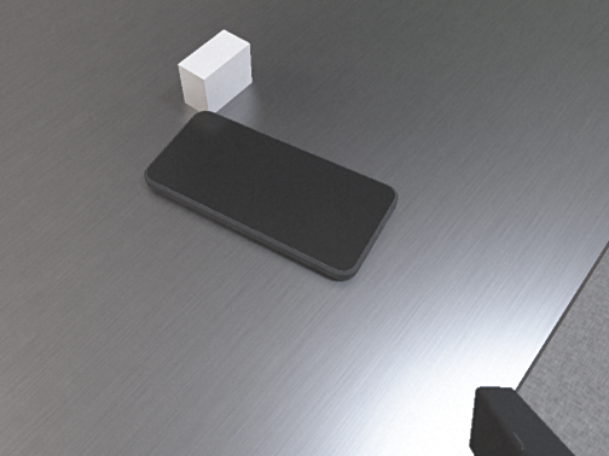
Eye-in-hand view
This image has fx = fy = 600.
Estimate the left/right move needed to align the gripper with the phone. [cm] Right: 2.3 cm
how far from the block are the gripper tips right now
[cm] 29.0 cm
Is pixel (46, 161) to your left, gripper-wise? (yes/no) Yes
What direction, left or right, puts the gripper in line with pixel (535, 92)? Right
